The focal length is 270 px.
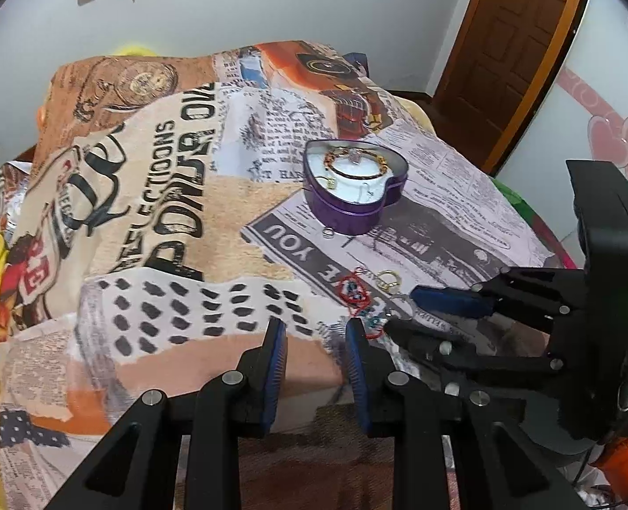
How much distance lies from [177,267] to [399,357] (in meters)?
0.147

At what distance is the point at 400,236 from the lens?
0.724 feet

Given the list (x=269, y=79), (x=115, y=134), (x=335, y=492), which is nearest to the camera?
(x=335, y=492)

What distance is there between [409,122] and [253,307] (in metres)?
0.388

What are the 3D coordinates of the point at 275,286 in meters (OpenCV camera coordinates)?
(-0.025, 0.020, 0.176)

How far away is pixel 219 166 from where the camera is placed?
22.4 cm

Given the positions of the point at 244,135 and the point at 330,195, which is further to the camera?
the point at 244,135

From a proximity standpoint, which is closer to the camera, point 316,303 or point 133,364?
point 133,364

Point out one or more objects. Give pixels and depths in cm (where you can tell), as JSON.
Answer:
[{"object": "purple heart-shaped tin", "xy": [351, 213], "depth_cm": 20.5}, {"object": "wooden door", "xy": [506, 54]}, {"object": "gold ring", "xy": [389, 278]}]

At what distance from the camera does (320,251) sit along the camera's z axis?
0.678ft

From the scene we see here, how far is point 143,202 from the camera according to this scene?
19.6cm

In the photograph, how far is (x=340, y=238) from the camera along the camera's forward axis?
0.720 ft

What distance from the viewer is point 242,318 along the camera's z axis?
0.466 ft

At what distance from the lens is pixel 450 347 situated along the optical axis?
0.403 ft

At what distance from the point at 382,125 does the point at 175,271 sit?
1.092 ft

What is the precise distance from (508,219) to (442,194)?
0.094m

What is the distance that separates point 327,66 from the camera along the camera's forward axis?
21.54 inches

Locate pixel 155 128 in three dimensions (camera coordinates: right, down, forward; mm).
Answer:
(-176, -140, 240)
